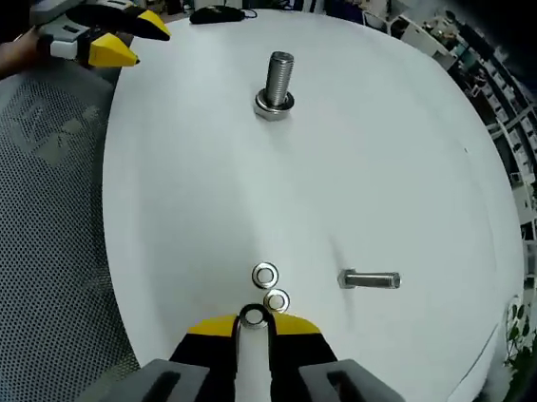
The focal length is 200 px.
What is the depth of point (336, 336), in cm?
13.4
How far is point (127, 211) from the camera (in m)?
0.154
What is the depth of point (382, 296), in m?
0.140
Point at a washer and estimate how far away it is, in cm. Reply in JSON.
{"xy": [263, 270], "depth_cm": 14.5}
